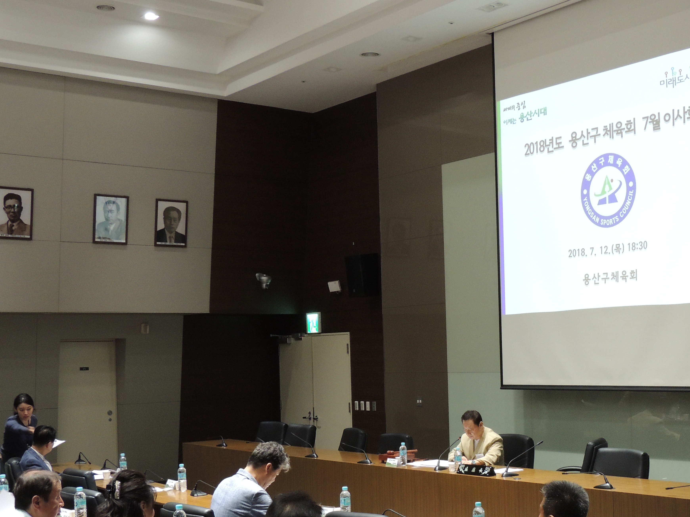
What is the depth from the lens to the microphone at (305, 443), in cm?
1085.1
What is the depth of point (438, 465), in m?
9.49
